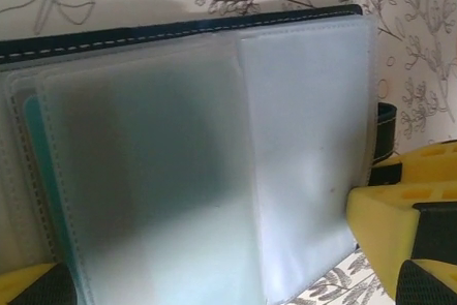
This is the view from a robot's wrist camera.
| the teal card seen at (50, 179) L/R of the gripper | Left |
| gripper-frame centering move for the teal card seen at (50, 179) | 0.041 m to the left, then 0.024 m up |
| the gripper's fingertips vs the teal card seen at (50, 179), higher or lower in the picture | Lower |
